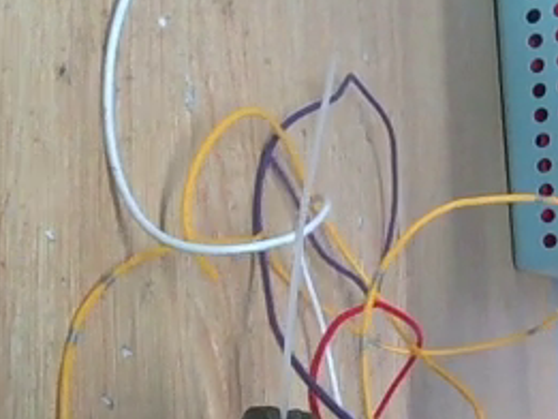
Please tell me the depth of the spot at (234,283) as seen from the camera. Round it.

0.20 meters.

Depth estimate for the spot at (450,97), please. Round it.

0.41 meters.

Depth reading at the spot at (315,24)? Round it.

0.27 meters.

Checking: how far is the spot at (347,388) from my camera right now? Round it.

0.26 meters.

